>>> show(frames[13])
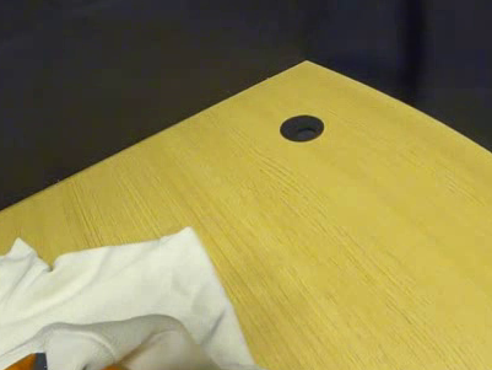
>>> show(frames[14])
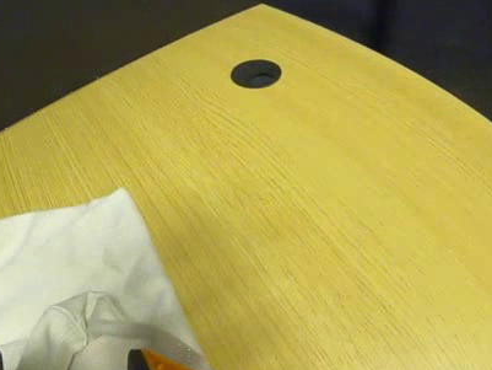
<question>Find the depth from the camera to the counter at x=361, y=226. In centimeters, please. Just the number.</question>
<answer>28.8</answer>
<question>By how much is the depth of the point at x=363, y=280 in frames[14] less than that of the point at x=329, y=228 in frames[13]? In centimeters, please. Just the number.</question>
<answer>10.8</answer>
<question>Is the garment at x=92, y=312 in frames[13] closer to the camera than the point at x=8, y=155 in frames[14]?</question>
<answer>Yes.</answer>
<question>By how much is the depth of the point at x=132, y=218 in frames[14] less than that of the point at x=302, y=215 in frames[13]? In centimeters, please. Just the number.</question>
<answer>9.9</answer>
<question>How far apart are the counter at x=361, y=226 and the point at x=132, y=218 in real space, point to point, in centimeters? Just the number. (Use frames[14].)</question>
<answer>17.6</answer>
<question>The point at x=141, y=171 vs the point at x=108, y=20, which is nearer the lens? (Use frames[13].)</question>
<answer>point at x=108, y=20</answer>
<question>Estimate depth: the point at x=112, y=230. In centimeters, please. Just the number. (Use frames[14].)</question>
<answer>28.4</answer>
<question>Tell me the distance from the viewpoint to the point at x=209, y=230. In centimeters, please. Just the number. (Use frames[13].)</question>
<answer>39.1</answer>
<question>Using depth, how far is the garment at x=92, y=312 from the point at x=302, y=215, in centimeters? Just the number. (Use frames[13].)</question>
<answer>22.2</answer>
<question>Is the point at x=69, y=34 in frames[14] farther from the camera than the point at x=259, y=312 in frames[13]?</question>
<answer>Yes.</answer>
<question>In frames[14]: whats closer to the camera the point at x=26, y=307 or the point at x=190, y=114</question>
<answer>point at x=26, y=307</answer>
